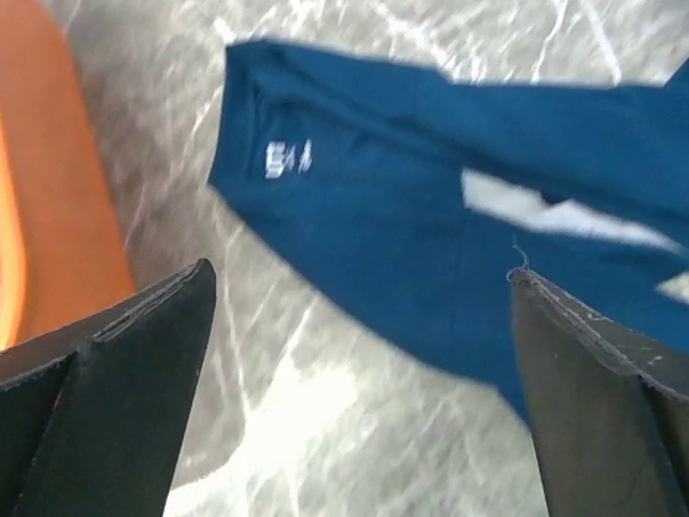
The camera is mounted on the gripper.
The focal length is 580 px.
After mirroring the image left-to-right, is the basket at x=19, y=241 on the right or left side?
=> Right
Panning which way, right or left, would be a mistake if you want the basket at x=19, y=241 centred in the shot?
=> Right
